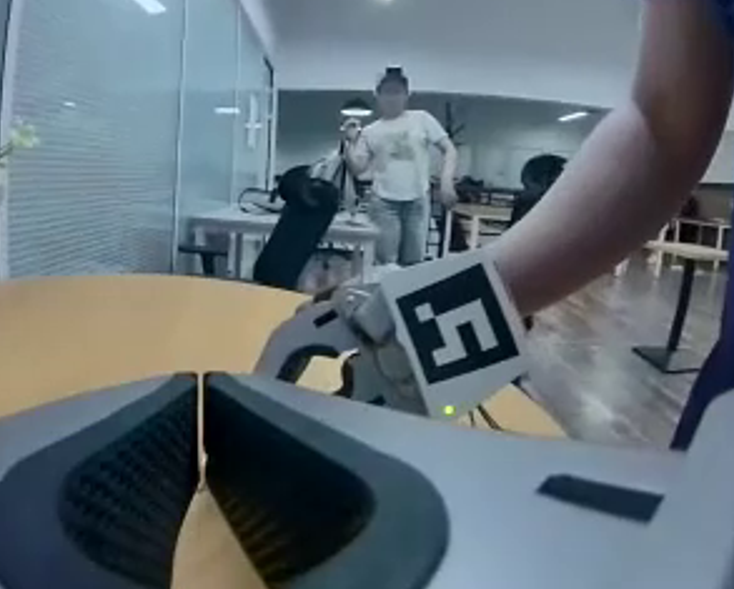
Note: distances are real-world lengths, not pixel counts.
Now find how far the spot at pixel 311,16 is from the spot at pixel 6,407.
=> 5.40 m
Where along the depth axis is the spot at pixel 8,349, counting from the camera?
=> 0.36 m
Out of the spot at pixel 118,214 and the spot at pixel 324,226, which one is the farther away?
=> the spot at pixel 324,226
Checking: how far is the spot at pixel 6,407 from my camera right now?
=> 0.27 m
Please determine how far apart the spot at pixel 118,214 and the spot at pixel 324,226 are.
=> 0.78 m
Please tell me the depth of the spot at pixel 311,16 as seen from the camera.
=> 4.18 m
